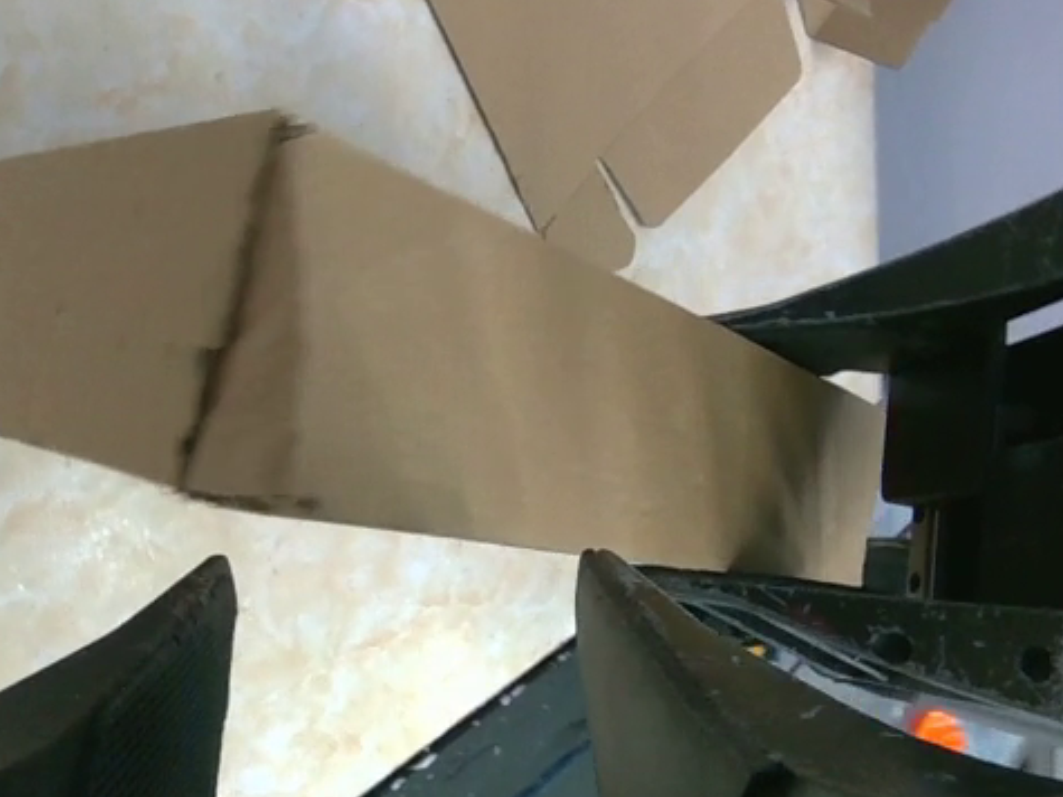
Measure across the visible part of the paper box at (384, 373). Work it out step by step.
Physical size ≈ 5.9 cm
Endpoints: (351, 522), (426, 185)
Size in pixels = √((426 − 351)² + (522 − 185)²) = 345 px
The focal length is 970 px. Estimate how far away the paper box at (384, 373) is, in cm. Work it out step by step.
Depth = focal length × physical size ÷ size in pixels = 970 × 5.9 ÷ 345 = 16.6 cm
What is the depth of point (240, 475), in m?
0.147
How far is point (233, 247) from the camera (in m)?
0.149
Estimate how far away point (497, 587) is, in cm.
47.8
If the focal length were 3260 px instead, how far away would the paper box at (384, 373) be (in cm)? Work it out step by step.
Depth = focal length × physical size ÷ size in pixels = 3260 × 5.9 ÷ 345 = 55.8 cm
